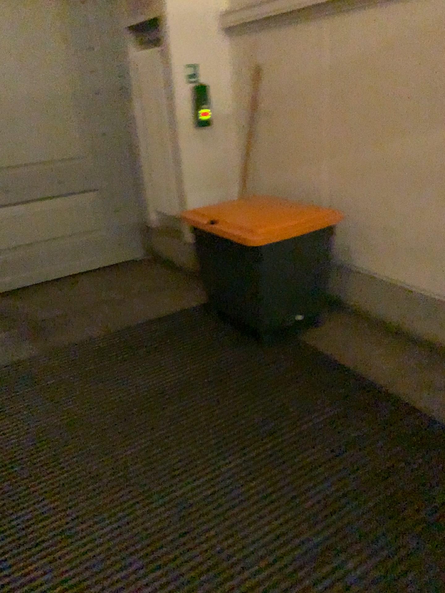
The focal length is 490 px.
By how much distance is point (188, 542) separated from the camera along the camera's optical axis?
62.8 inches

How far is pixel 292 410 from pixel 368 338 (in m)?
0.77

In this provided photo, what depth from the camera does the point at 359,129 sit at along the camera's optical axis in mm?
2682

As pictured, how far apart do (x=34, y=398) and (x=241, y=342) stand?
1126mm

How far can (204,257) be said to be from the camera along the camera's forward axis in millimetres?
3154

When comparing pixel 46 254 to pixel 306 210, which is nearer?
pixel 306 210

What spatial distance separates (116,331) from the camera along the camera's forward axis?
3.03 meters

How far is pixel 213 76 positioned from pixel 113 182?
47.5 inches

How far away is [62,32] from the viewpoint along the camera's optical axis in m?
3.50

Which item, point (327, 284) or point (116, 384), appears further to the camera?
point (327, 284)

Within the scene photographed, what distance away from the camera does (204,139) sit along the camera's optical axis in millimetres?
3531

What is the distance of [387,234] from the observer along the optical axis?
106 inches

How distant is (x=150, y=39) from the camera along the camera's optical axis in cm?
367

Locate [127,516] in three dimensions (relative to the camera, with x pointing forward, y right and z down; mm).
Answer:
(1705, -329, 792)

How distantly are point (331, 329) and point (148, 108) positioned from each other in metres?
2.33

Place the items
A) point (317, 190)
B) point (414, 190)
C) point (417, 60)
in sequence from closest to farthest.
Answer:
point (417, 60) → point (414, 190) → point (317, 190)

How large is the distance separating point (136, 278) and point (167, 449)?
2.07 meters

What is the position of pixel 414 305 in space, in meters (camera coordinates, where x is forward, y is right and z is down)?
(2.66, 1.06, 0.09)

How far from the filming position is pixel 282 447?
197 centimetres

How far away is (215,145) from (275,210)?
1118 mm

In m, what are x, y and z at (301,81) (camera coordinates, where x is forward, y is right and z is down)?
(2.99, 0.49, -1.28)

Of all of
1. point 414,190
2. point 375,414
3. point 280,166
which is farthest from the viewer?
point 280,166

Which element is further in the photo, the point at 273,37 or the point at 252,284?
the point at 273,37
